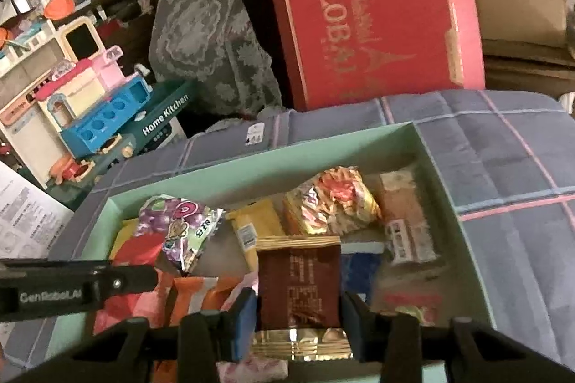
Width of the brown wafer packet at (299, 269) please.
That'd be about 35 mm.
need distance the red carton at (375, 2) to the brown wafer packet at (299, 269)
About 489 mm.
